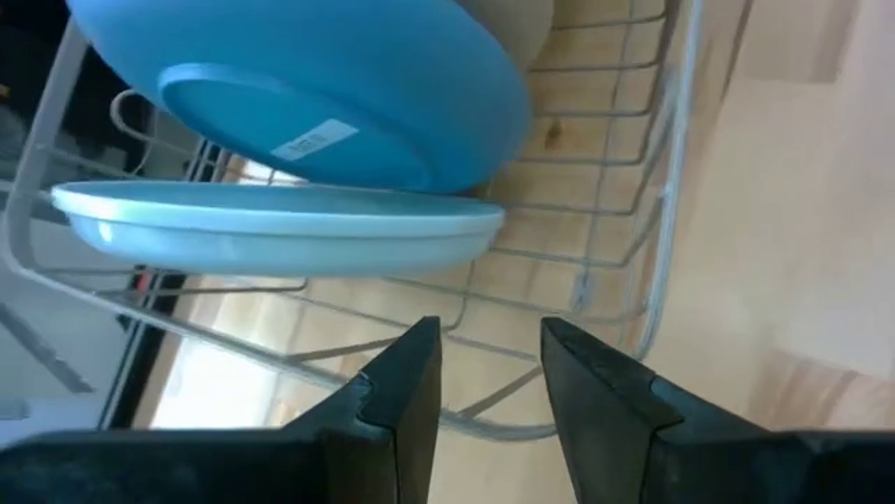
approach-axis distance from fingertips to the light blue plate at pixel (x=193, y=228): 2 cm
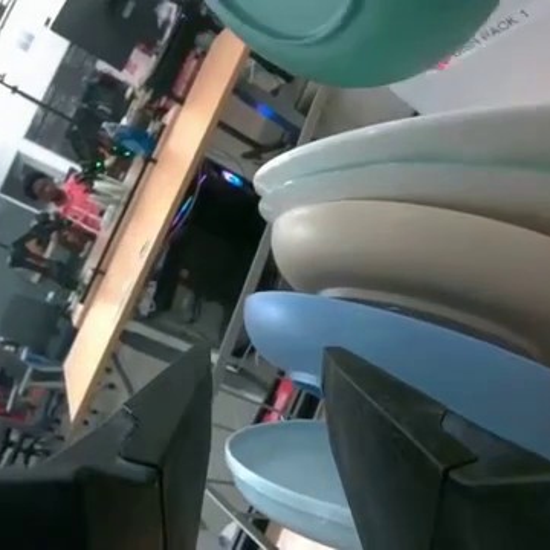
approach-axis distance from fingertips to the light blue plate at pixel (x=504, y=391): 7 cm
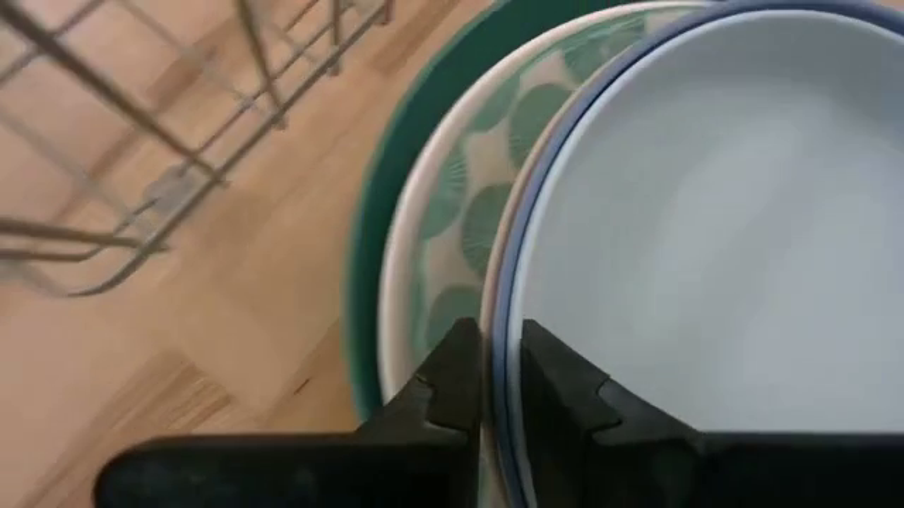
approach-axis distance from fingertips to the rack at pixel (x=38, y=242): 5 cm
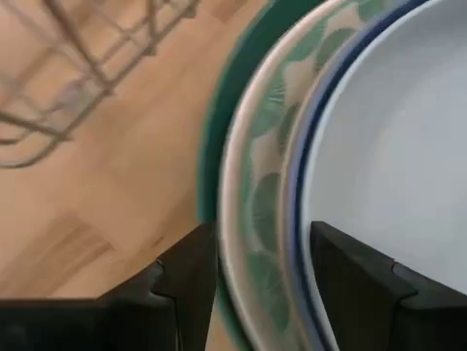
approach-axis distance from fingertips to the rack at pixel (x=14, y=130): 6 cm
